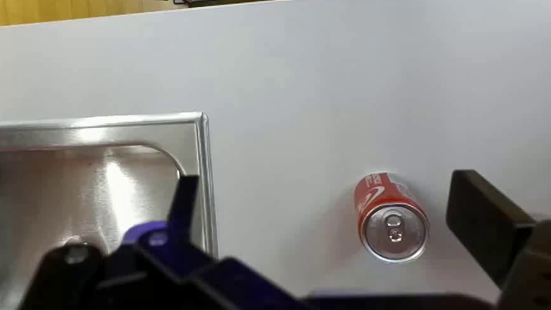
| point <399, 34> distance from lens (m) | 0.47 |
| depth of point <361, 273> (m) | 0.51 |
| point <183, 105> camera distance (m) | 0.50 |
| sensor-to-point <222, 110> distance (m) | 0.50 |
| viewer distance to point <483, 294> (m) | 0.50 |
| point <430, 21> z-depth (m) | 0.46 |
